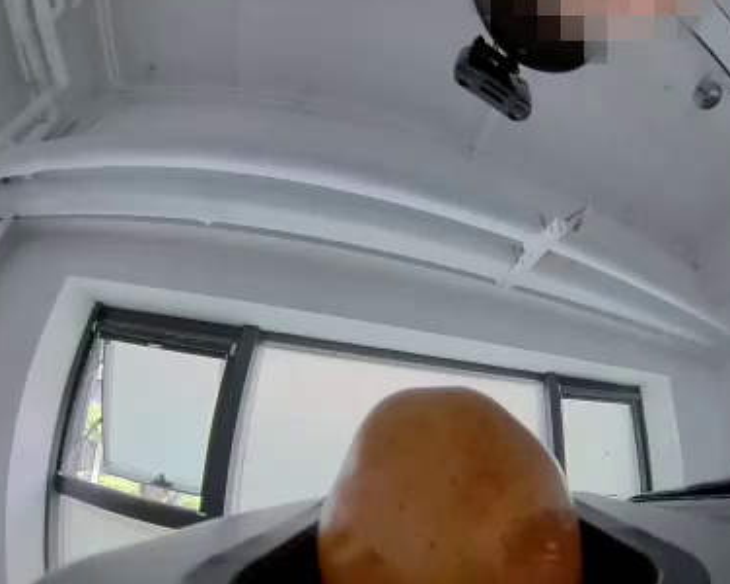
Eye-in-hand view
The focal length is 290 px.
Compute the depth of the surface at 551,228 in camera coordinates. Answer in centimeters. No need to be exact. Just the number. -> 86
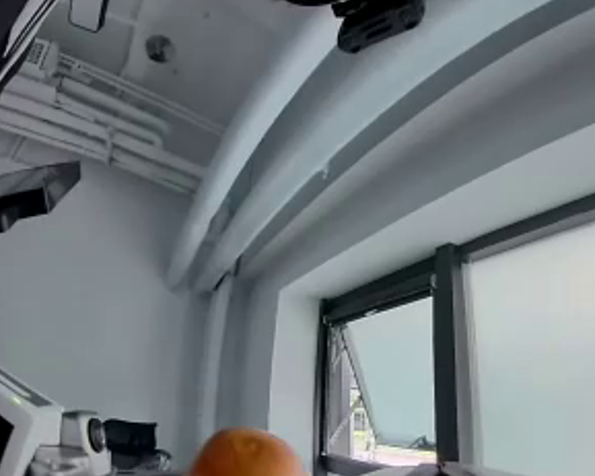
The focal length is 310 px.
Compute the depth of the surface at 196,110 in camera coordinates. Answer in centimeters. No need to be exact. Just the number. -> 258
